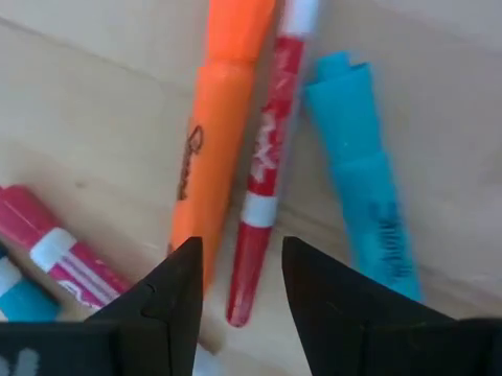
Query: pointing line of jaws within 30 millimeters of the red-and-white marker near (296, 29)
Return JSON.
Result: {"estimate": false}
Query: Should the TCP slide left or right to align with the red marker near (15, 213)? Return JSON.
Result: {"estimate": "left"}
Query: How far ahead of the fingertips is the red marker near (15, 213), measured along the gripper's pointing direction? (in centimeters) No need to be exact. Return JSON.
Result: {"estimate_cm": 2}
